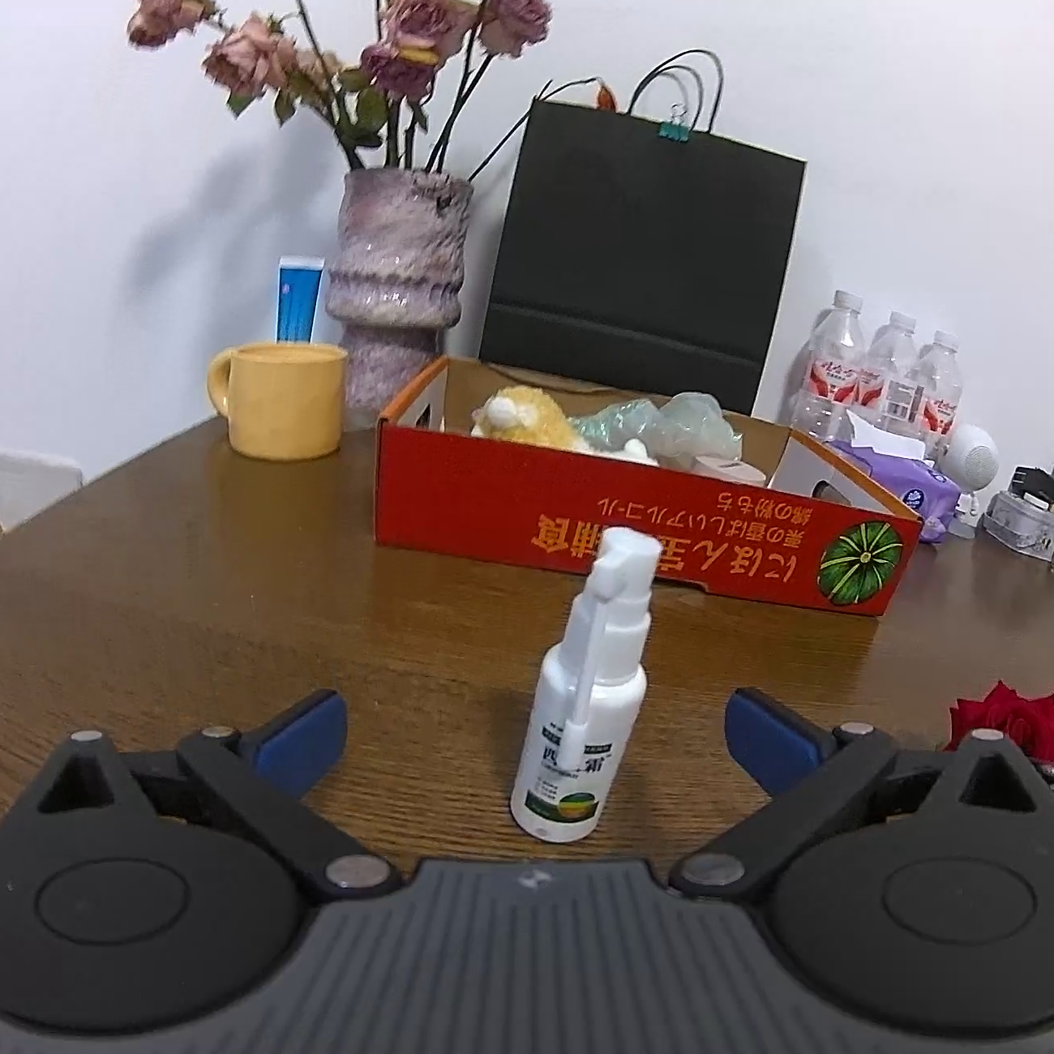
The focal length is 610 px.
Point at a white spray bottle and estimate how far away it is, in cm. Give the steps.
Pixel: (589, 693)
Endpoints: (540, 672), (642, 699)
Size in the image = sqrt((642 - 540)^2 + (699 - 672)^2) = 106 px
Physical size ≈ 2.7 cm
Distance = focal length * physical size / size in the image = 610 * 2.7 / 106 = 15.5 cm
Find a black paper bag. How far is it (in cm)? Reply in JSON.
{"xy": [644, 254], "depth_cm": 47.6}
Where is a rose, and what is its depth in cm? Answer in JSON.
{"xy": [1030, 722], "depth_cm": 15.9}
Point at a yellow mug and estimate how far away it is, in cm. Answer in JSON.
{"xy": [279, 396], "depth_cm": 40.1}
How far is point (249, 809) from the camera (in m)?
0.069
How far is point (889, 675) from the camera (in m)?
0.291
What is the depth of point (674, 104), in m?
0.508
